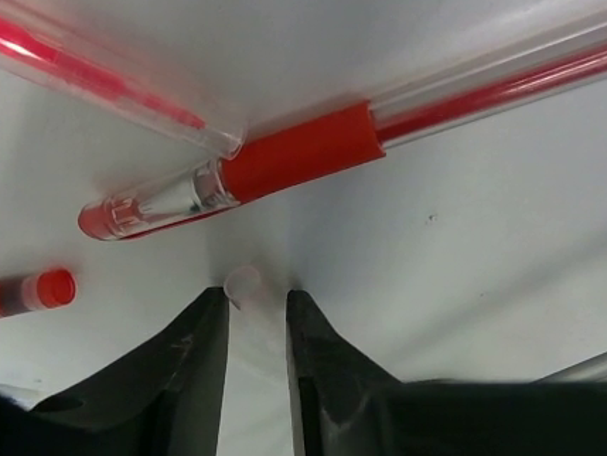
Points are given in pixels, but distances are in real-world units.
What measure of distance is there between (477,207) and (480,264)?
21 mm

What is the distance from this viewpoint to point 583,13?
8.5 centimetres

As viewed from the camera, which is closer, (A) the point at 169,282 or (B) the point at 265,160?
(B) the point at 265,160

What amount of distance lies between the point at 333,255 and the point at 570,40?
6.8cm

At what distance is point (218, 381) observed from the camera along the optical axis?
130 millimetres

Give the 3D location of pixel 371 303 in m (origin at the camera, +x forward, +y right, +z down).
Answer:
(0.151, 0.018, 0.021)

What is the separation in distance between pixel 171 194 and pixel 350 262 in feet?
0.157

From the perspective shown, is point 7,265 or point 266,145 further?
point 7,265

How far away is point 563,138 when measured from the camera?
0.104 meters

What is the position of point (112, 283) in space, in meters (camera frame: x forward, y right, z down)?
(0.146, -0.051, 0.015)

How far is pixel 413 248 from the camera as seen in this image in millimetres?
132

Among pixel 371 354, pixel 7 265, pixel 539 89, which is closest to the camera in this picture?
pixel 539 89

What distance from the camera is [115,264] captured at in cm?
13.9

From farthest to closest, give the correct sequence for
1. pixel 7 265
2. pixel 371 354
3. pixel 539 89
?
pixel 371 354, pixel 7 265, pixel 539 89

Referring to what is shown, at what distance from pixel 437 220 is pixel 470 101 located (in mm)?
37

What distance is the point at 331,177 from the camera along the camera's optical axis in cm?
11.3

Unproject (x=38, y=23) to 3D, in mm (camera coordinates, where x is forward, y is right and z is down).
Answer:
(87, -42, -33)

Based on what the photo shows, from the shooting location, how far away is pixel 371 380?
0.085 m

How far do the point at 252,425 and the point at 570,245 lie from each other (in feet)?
0.488

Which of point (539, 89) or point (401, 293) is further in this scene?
point (401, 293)

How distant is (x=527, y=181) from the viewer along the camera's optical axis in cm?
11.3

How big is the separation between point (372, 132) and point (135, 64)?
0.138 feet

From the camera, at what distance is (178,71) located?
0.094m
